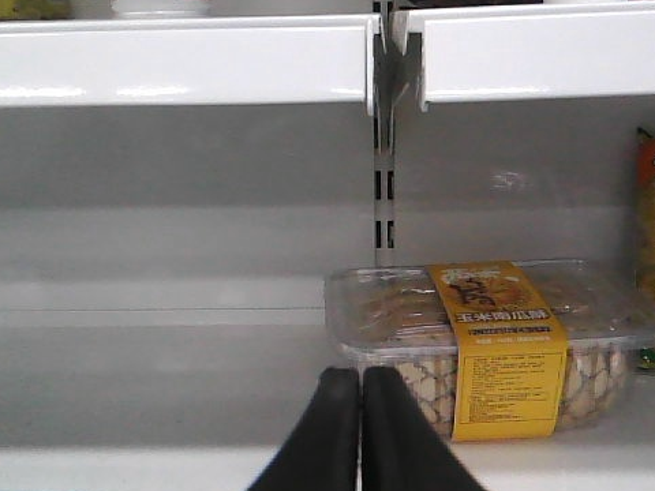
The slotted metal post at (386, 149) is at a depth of 24 inches.
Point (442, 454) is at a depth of 3 inches.
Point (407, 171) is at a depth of 25 inches.
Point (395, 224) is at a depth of 25 inches.
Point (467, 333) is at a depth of 18 inches.
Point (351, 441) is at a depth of 4 inches.
